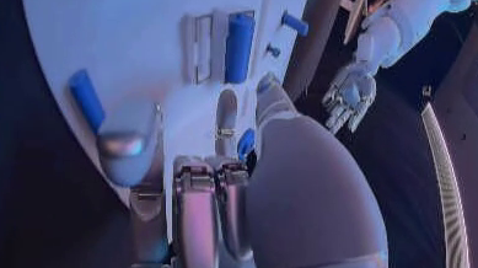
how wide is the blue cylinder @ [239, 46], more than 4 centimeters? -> No
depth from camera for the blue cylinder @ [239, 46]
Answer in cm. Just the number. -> 15.8
